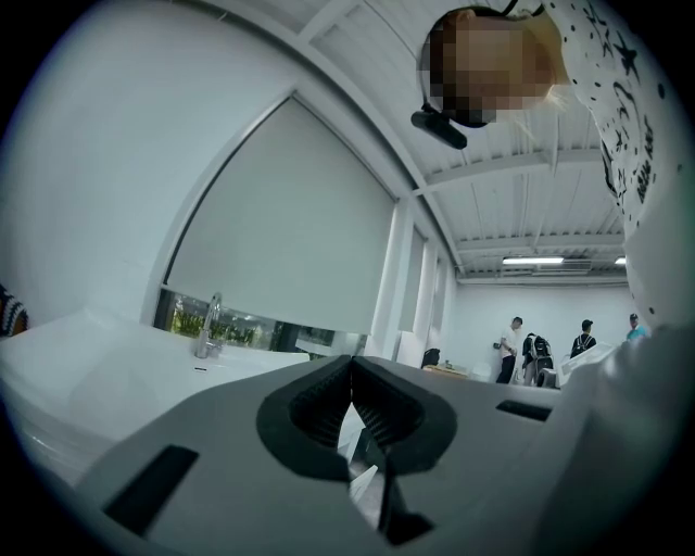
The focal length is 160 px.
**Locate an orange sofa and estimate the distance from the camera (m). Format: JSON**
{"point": null, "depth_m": null}

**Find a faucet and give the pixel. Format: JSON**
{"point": [206, 326]}

